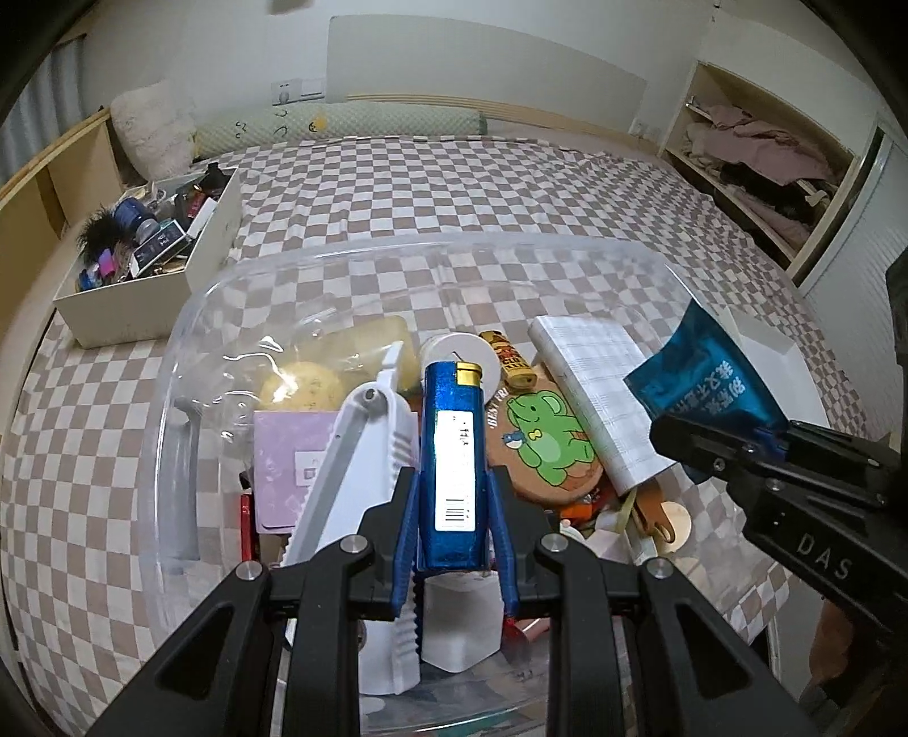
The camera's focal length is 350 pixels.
### Let's figure out how wide the blue lighter is. (Unit: cm) Tell me briefly.
Roughly 2.3 cm.

### Can you measure the blue packet at column 701, row 377 to the blue lighter at column 452, row 469? (Unit: cm) Tell me briefly.
10.3 cm or so.

### Guess how far the blue lighter is from the lens. (Unit: cm) Answer in a sentence.
That's 12.0 cm.

